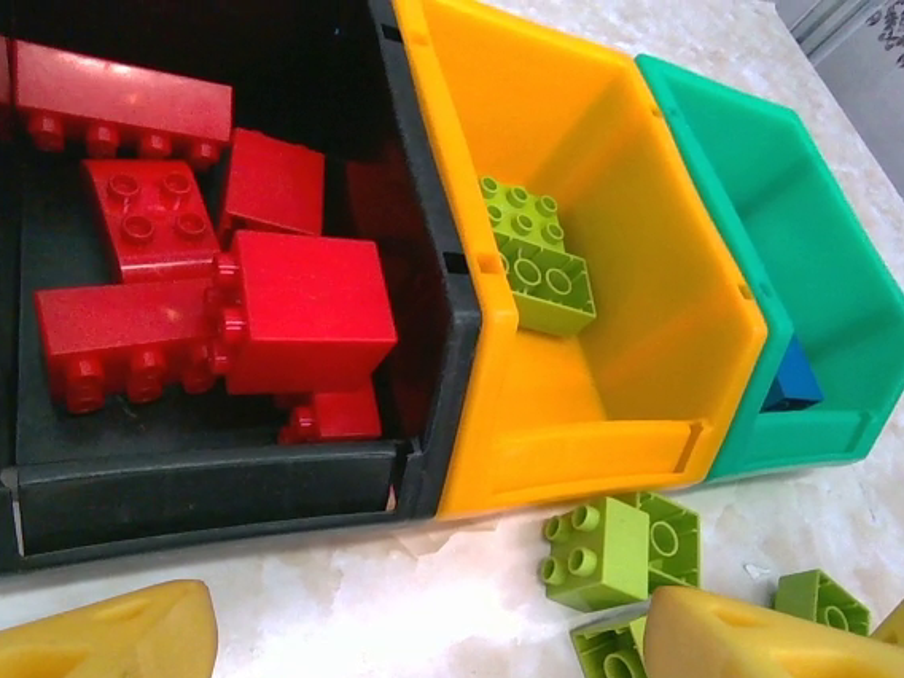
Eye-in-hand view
- If the robot was trying to centre the green bin at (818, 271), did its aim overshoot to the left?
A) yes
B) no
- A
- Is less or more of the black bin at (199, 495) found on the photo's right half than on its left half?
A) less
B) more
- A
- Is the black bin at (199, 495) neither left of the centre nor in the exact middle of the photo?
A) no
B) yes
- A
- As a diptych made by cutting this image in two, which panel shows the part of the orange-yellow bin at (596, 454), left or right?
A) left
B) right
- B
